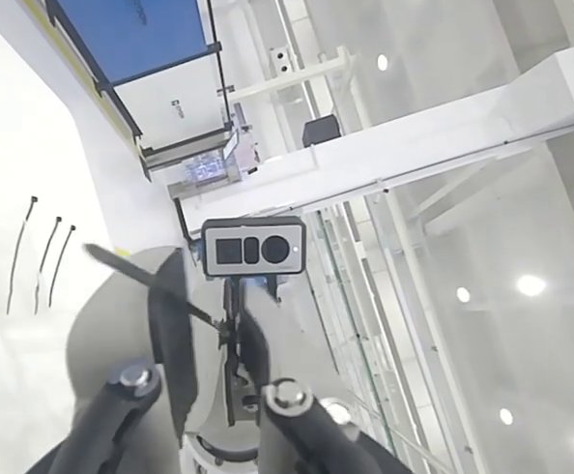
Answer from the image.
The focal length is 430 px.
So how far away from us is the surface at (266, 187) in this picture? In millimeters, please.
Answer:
3229
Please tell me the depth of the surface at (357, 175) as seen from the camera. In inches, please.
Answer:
122.7
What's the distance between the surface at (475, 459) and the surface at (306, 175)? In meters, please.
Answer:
3.471
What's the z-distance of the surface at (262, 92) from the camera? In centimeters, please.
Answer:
451.1
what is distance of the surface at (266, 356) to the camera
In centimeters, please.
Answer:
10.2
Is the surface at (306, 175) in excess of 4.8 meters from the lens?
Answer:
Nope.
